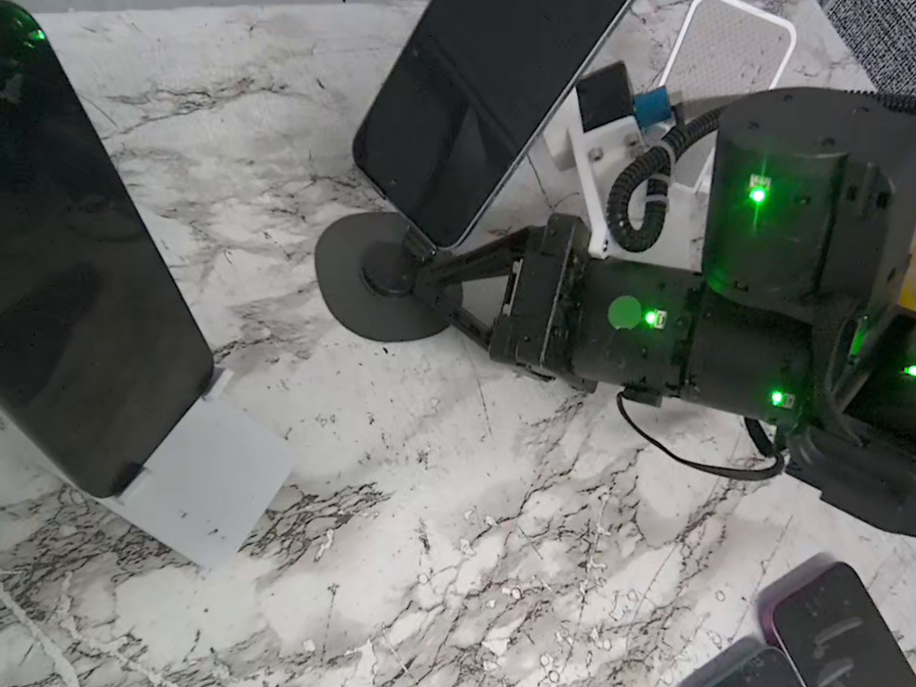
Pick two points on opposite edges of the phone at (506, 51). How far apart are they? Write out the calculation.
Physical size ≈ 7.1 cm
Edge pixels: (429, 3), (570, 90)
Size in the image = √((570 − 429)² + (90 − 3)²) = 166 px
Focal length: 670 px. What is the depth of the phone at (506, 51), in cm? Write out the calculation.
Depth = focal length × physical size ÷ size in the image = 670 × 7.1 ÷ 166 = 28.7 cm
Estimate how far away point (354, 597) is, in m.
0.311
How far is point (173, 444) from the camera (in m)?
0.307
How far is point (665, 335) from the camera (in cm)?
29.7
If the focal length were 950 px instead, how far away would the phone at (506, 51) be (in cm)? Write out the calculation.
Depth = focal length × physical size ÷ size in the image = 950 × 7.1 ÷ 166 = 40.6 cm
